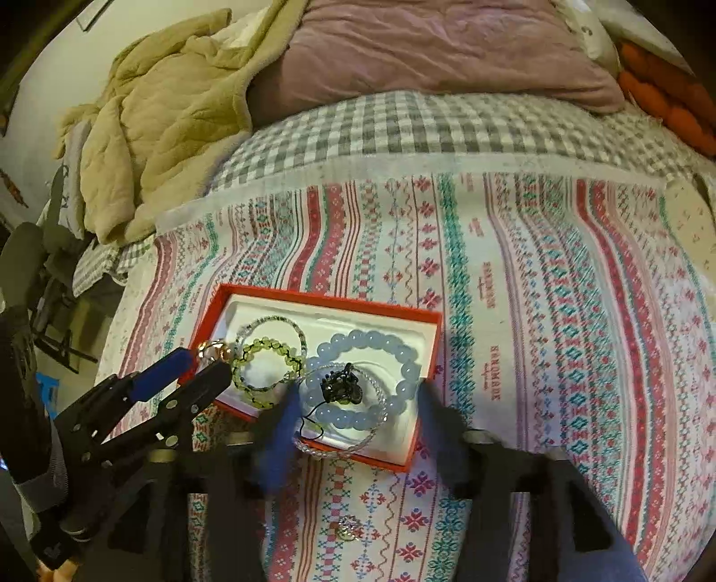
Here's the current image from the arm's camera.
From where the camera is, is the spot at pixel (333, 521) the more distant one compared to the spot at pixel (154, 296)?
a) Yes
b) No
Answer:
b
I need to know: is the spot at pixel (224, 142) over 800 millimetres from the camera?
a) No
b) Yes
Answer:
a
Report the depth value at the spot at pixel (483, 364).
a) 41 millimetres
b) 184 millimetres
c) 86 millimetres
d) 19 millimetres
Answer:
b
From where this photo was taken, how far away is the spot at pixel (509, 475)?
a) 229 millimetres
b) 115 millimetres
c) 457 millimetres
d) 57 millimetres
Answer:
d
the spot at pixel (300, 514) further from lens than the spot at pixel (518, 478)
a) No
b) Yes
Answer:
b
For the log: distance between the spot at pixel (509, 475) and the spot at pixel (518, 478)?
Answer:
9 millimetres
